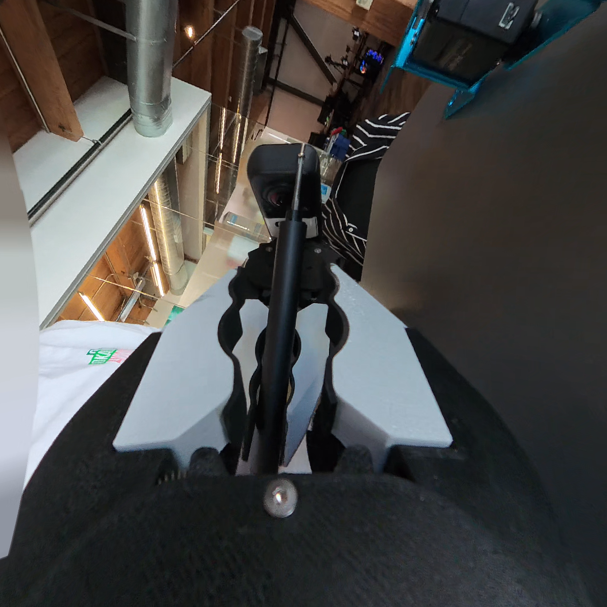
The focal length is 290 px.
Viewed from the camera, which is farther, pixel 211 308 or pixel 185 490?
pixel 211 308

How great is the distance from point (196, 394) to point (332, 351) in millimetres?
122

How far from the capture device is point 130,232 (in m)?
4.122

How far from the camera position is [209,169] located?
179.89 inches

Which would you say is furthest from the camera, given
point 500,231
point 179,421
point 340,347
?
point 500,231

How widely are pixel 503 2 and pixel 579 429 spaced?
0.567ft

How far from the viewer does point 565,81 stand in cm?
13.3

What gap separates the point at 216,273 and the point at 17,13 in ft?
7.172

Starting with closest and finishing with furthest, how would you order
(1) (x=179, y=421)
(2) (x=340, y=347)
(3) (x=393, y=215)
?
1. (1) (x=179, y=421)
2. (2) (x=340, y=347)
3. (3) (x=393, y=215)

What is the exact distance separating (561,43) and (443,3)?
6.1cm

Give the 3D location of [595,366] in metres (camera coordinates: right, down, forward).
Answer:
(0.081, 0.017, 0.089)

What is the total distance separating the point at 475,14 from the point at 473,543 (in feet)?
0.635

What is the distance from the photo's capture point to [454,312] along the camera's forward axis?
0.493 ft

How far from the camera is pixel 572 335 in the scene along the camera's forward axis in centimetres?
9.7

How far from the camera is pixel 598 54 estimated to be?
0.121 metres

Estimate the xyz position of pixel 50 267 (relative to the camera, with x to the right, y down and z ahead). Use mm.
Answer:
(-1897, -271, 2059)

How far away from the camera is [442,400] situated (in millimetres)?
74

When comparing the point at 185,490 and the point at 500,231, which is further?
the point at 500,231

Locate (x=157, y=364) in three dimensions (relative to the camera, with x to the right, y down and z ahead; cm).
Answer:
(-4.1, 1.7, 7.9)

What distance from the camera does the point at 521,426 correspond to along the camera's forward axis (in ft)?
0.335

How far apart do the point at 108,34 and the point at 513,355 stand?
163.68 inches

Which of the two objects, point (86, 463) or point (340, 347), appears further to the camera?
point (340, 347)

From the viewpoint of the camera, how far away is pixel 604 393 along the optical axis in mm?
85
